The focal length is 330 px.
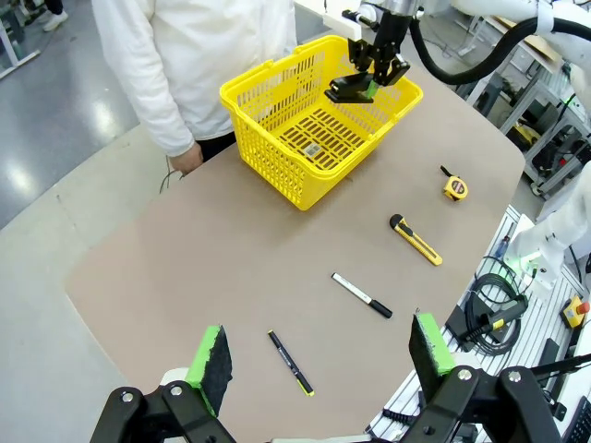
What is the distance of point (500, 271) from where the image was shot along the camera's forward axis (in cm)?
85.9

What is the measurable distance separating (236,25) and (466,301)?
0.85 metres

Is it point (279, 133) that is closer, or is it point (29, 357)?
point (279, 133)

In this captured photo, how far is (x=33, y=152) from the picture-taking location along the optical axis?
1.57m

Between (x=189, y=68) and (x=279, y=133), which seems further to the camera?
(x=279, y=133)

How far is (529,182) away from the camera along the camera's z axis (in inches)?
84.30

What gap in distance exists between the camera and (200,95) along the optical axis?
2.140ft

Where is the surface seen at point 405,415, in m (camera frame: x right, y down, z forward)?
(0.253, 0.430, 0.644)

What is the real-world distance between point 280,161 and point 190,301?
0.29 m

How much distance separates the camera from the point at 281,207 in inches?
26.52

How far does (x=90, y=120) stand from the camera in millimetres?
1727

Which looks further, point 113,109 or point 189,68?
point 113,109

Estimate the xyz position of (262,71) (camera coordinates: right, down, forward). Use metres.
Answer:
(-0.059, -0.290, 0.583)

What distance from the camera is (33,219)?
1.39 metres

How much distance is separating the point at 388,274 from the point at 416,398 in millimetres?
323

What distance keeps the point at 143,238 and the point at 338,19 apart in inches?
20.27

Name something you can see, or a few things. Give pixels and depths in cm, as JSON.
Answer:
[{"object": "black pen", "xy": [291, 365], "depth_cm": 53.7}, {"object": "yellow basket", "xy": [276, 148], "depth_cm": 51.1}, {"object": "yellow-and-black utility knife", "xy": [416, 240], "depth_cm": 67.8}, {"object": "tape measure", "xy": [453, 187], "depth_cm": 74.9}, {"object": "white marker", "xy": [361, 294], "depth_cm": 61.0}]

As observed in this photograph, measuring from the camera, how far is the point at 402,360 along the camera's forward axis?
0.57 meters
